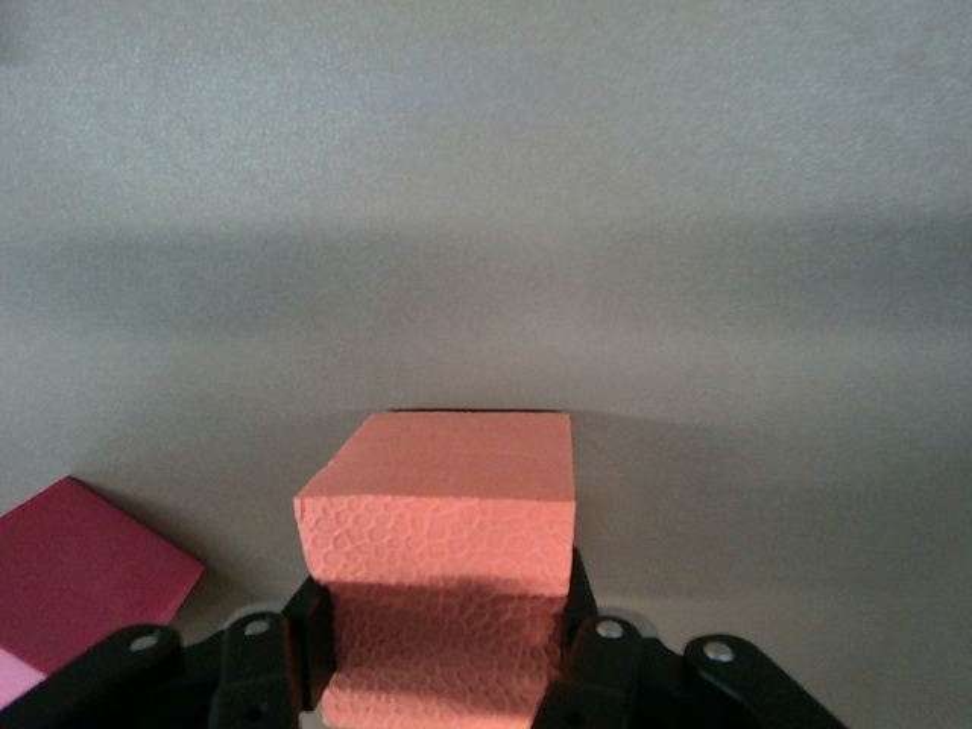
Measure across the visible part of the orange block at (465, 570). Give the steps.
True size ≈ 5.7 cm
Endpoints: (310, 570), (570, 570)
Size in the image = 570 − 310 = 260 px
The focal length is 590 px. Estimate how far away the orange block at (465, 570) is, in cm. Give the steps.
Depth = focal length × true size / size in the image = 590 × 5.7 / 260 = 12.9 cm
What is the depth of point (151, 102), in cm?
16.6
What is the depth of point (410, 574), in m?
0.126
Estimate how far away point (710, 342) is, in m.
0.169
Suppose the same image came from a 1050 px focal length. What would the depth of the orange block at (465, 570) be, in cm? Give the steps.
Depth = focal length × true size / size in the image = 1050 × 5.7 / 260 = 23.0 cm
